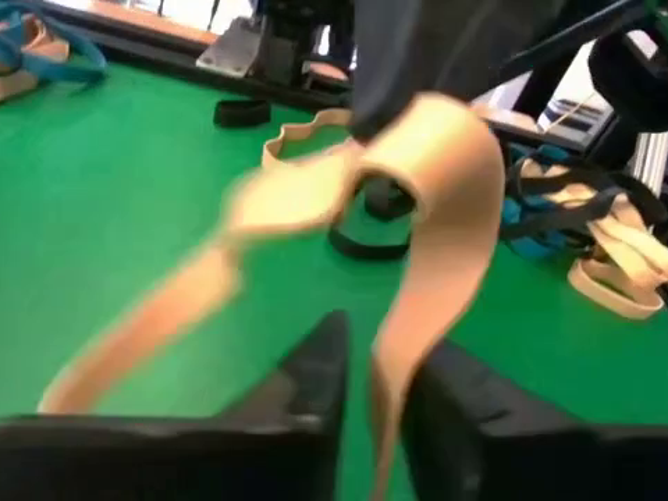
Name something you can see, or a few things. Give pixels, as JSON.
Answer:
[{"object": "tan rubber band", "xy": [422, 209]}]

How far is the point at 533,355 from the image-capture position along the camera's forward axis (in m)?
0.29

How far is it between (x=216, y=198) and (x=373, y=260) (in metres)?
0.12

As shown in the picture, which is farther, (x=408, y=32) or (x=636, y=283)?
(x=636, y=283)

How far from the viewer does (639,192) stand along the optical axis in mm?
382

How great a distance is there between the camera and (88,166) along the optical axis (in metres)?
0.31

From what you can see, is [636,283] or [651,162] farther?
[651,162]

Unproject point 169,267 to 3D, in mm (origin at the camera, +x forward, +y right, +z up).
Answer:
(262, -98, -10)

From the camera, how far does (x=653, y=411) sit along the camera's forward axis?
0.924ft

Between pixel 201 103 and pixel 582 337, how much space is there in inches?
14.62

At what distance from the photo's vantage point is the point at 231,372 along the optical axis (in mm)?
223

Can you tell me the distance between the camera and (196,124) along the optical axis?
39.1 cm

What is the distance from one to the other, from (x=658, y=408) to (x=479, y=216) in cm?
29.8

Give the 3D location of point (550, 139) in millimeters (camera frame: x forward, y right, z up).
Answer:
(524, 246, 126)

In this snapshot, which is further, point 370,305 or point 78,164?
point 78,164

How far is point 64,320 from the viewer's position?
0.22 metres

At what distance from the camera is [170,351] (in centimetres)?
22.2

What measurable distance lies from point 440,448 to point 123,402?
6.87 inches
